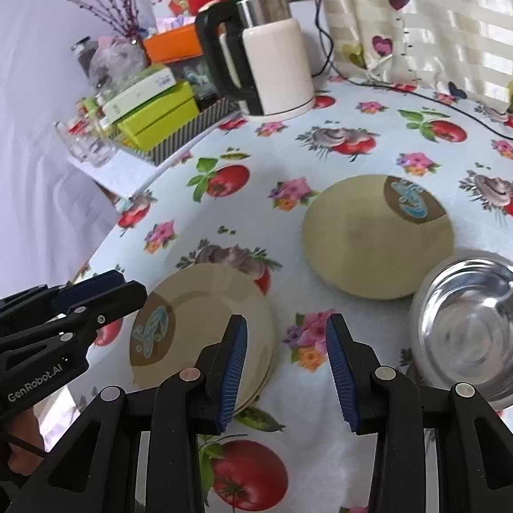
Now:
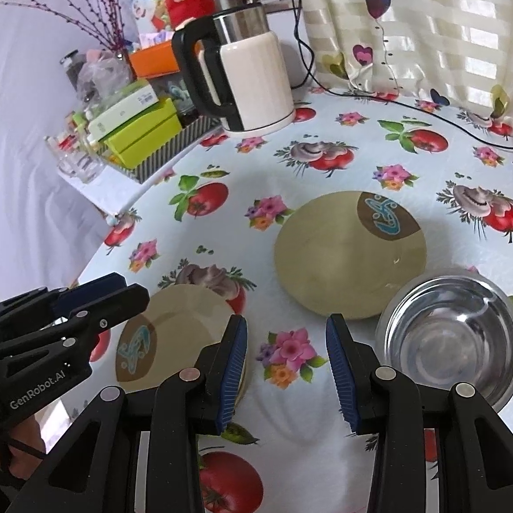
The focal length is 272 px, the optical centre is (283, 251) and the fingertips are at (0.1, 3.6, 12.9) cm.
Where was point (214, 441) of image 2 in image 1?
[236, 429]
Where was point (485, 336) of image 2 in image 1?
[510, 321]
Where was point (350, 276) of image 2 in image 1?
[379, 257]
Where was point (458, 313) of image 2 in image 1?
[486, 296]
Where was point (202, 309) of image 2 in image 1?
[224, 290]
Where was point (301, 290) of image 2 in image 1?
[330, 271]
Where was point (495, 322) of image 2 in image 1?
out of view
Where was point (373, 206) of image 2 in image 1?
[399, 190]
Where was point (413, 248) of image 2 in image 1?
[440, 232]
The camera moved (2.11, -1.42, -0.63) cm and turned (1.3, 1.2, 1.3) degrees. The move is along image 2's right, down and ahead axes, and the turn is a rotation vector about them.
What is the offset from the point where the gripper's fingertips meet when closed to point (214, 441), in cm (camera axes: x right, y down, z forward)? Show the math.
In image 1: (236, 429)
Lens distortion: too large to triangulate
Depth ≈ 19.0 cm
Right of the camera ≈ -6.0 cm
Down from the camera ≈ 16.6 cm
Offset = (right, down, depth) - fingertips = (-6.0, 16.6, 19.0) - (0.1, 3.6, 12.9) = (-6.1, 13.0, 6.1) cm
Between the fingers? no
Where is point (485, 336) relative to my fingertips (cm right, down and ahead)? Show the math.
In image 1: (510, 321)
Lens distortion: too large to triangulate
Depth ≈ 17.5 cm
Right of the camera ≈ 17.1 cm
Down from the camera ≈ 7.2 cm
Offset = (right, down, depth) - fingertips = (17.1, 7.2, 17.5) - (0.1, 3.6, 12.9) = (17.0, 3.6, 4.6) cm
Between the fingers? no
